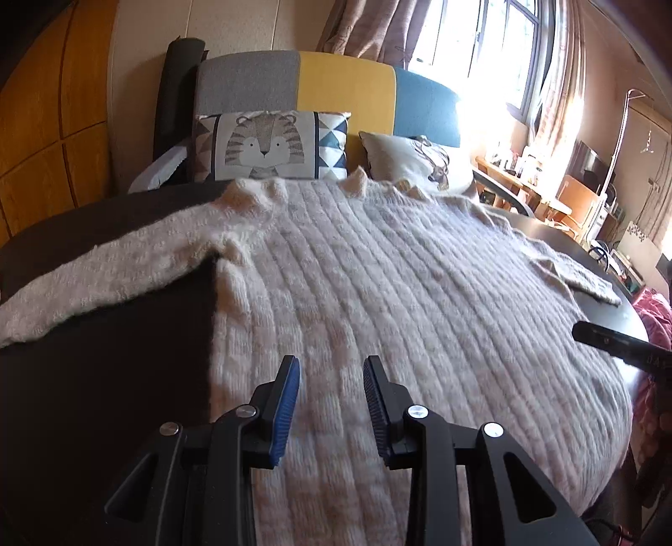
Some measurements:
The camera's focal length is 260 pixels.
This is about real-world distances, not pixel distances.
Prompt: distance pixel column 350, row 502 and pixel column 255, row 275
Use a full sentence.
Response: Measured point to point, pixel column 350, row 502 and pixel column 255, row 275 are 16.8 cm apart.

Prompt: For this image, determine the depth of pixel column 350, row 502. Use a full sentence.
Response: By my estimate, pixel column 350, row 502 is 9.0 cm from the camera.

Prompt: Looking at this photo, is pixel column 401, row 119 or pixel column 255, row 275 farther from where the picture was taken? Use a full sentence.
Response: In terms of distance to the camera, between pixel column 401, row 119 and pixel column 255, row 275 the larger belongs to pixel column 401, row 119.

